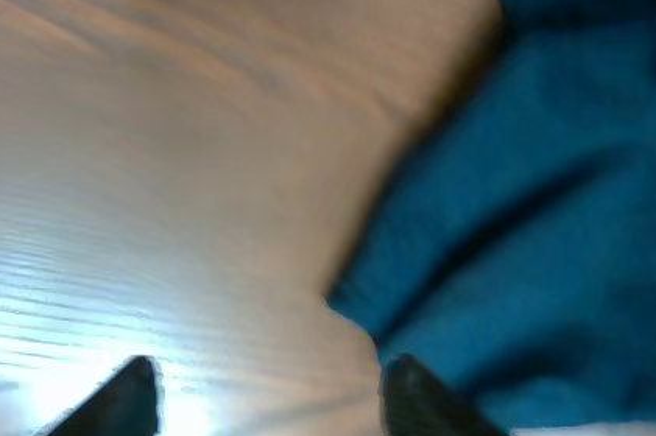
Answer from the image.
The along-axis distance from the fingertips to the navy cloth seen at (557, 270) works out to 21.8cm.
The left-right offset of the navy cloth with respect to the end effector is 19.4cm to the right.
